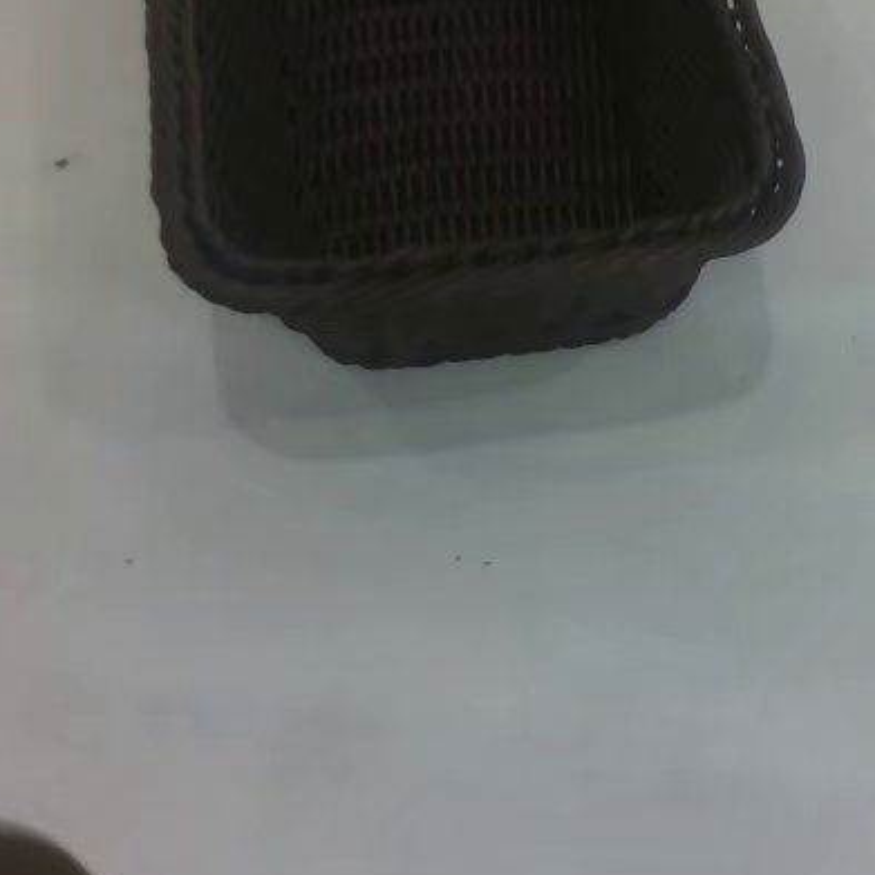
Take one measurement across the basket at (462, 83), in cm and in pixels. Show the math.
Actual size: about 19.3 cm
Edges: (151, 101), (788, 101)
Size in pixels = 788 - 151 = 637 px
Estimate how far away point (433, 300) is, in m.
0.404
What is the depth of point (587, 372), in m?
0.498
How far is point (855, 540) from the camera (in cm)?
47.0
